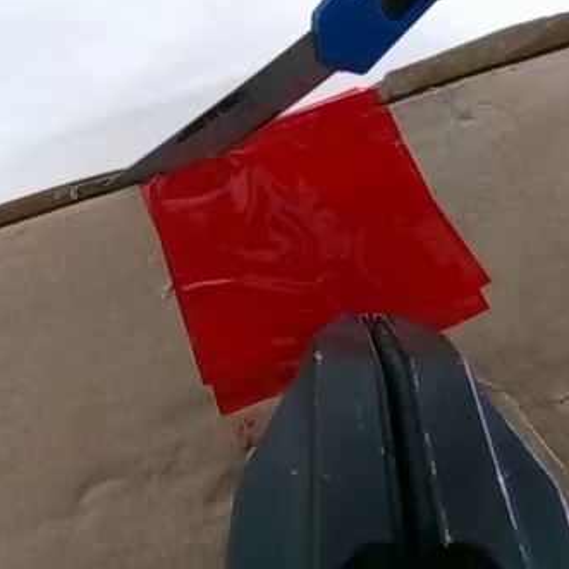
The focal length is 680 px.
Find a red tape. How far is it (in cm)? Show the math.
Pixel: (289, 234)
Edges: (177, 296), (432, 196)
Size in the image = √((432 - 177)² + (296 - 196)²) = 274 px
Real size ≈ 5.0 cm
Depth = focal length · real size / size in the image = 680 · 5.0 / 274 = 12.4 cm
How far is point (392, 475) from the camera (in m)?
0.063
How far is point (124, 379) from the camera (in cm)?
10.7
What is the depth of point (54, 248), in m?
0.122
